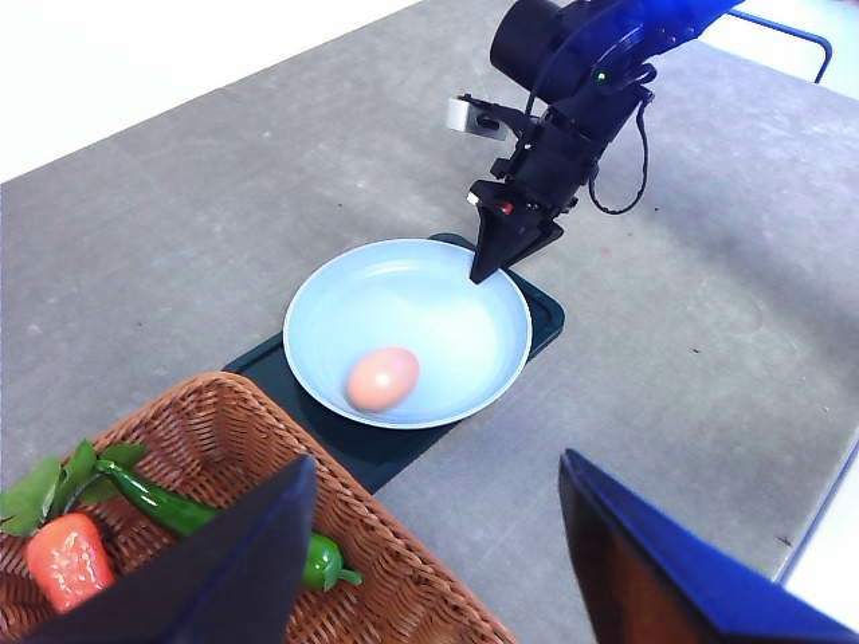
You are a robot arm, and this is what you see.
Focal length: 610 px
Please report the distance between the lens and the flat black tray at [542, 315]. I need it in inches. 21.6
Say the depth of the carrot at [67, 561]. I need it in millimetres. 336
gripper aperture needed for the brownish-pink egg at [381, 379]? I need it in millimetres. 60
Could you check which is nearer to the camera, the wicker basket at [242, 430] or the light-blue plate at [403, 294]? wicker basket
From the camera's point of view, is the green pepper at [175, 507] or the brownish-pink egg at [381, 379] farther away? brownish-pink egg
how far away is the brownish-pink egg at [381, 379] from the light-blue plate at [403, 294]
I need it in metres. 0.124
